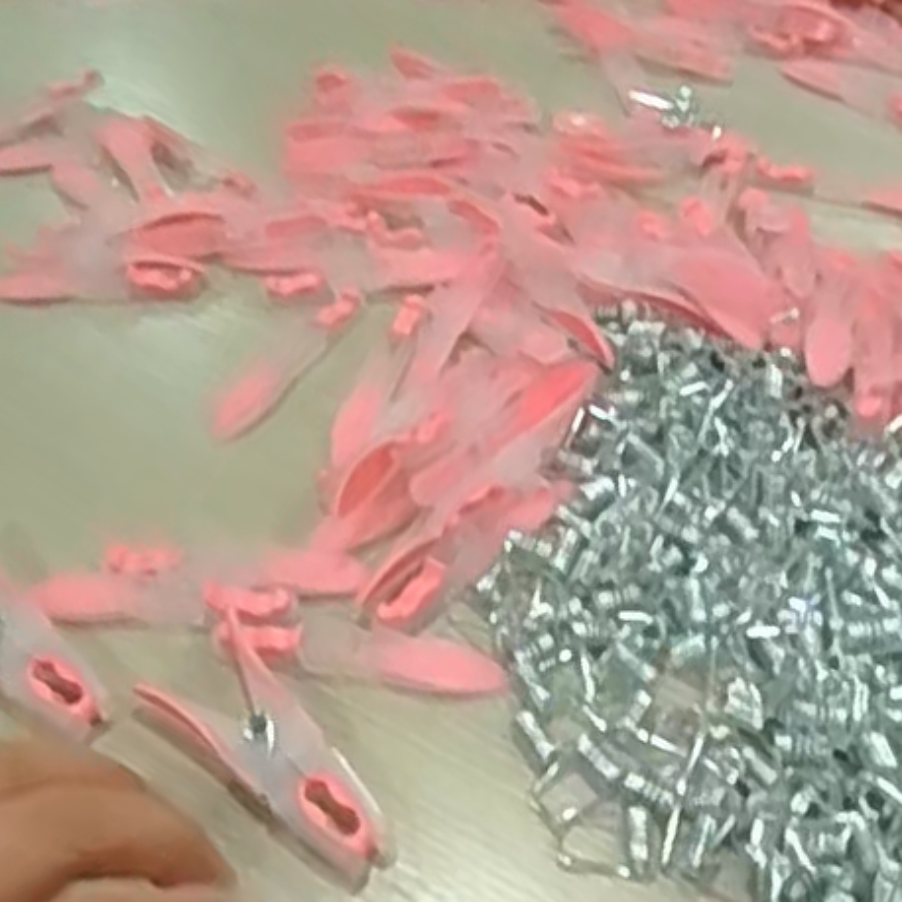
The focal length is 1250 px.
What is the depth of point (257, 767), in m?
0.308
